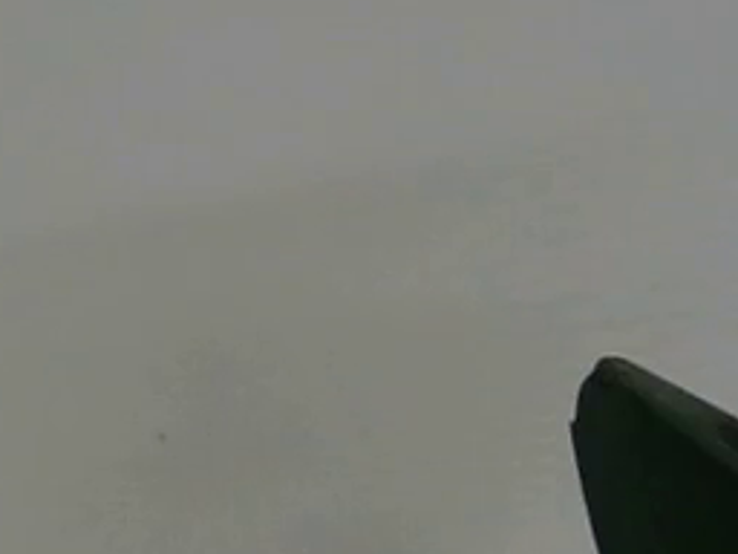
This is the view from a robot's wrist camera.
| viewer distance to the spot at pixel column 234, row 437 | 0.258 metres |
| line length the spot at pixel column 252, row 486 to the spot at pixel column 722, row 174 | 0.124 metres |
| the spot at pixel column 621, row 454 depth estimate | 0.138 metres |
